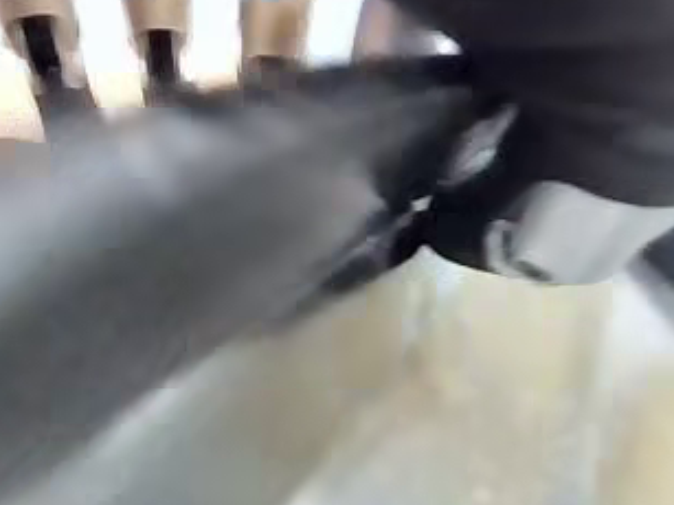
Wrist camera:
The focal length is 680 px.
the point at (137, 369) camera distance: 9.8 cm
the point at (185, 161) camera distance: 8.0 cm
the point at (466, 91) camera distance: 10.3 cm
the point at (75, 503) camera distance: 14.5 cm
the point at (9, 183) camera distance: 7.1 cm
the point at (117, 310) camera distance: 8.4 cm
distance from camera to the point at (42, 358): 8.0 cm
